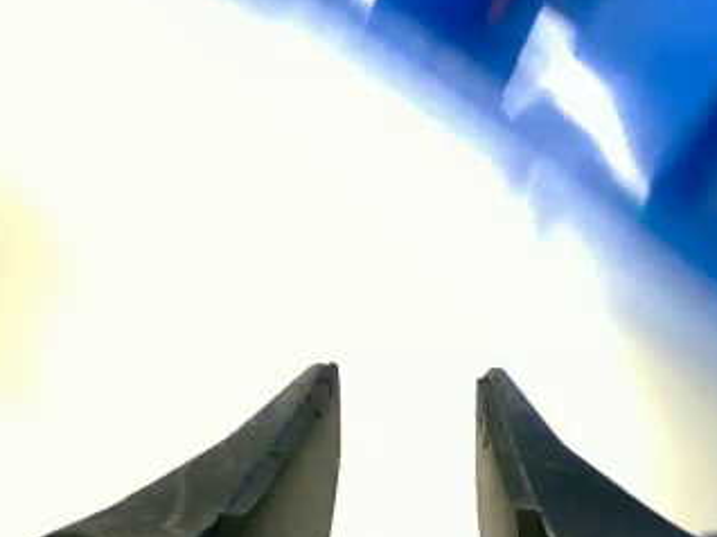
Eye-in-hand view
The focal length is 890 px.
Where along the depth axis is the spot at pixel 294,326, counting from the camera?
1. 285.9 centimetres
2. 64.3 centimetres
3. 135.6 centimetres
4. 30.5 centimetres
4.
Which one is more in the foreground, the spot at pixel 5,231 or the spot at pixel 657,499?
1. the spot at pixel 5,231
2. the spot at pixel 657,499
2.
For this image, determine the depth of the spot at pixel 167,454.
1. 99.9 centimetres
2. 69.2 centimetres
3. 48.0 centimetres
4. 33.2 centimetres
4.
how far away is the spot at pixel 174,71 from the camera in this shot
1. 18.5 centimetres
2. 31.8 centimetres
2.
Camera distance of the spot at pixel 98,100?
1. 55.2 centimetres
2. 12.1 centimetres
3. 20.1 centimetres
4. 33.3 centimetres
4.
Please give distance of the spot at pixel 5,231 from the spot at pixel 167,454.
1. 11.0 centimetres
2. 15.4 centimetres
1.
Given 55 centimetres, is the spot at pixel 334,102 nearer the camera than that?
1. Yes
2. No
1.
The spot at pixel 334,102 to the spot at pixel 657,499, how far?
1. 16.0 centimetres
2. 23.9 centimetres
1.
